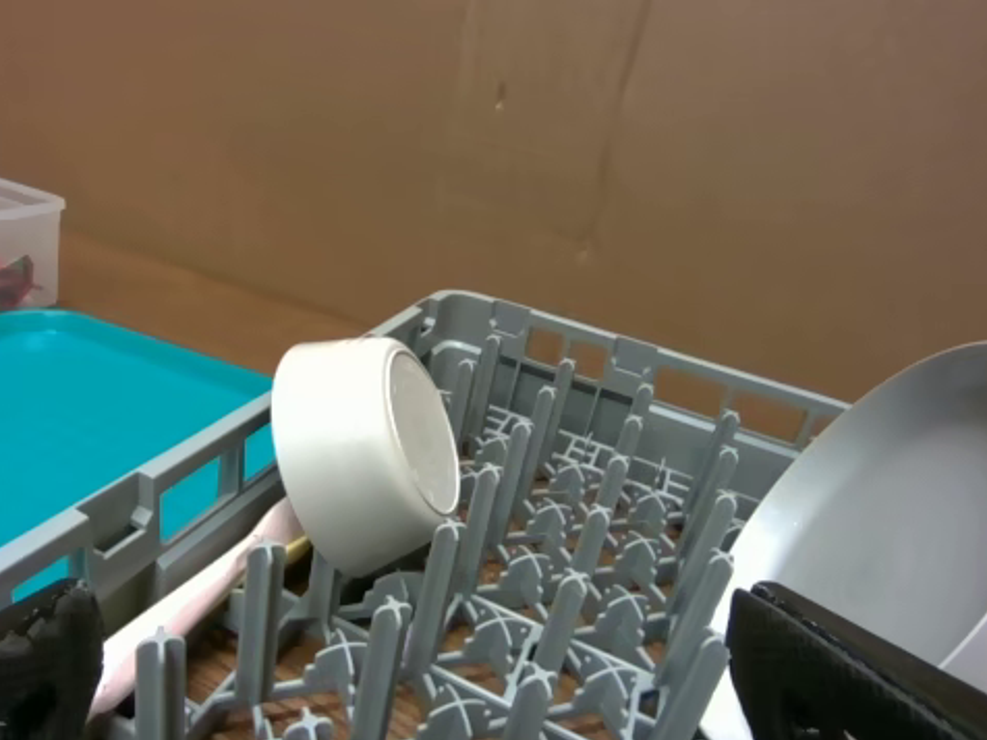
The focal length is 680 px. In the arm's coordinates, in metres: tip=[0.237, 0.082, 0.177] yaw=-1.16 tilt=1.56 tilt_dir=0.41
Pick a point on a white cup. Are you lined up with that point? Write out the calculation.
White cup: pixel (363, 436)
Where the gripper would land, going straight down: below the image
Offset right in the image ≈ -0.010 m
Offset up in the image ≈ 0.171 m
Image right, in the arm's axes = (cos(yaw), sin(yaw)) = (cos(-1.16), sin(-1.16)) = (0.399, -0.917)
Image up, in the arm's axes = (-sin(yaw), cos(yaw)) = (0.917, 0.399)
Move = offset right · image right + offset up · image up = -0.010 · (0.399, -0.917) + 0.171 · (0.917, 0.399) = (0.153, 0.077) m
New position = tip + move = (0.237, 0.082) + (0.153, 0.077) = (0.390, 0.159) m
Length of the move = √(0.153² + 0.077²) = 0.171 m
Lined up (within 0.02 m)? 0.171 ≥ 0.02, so no
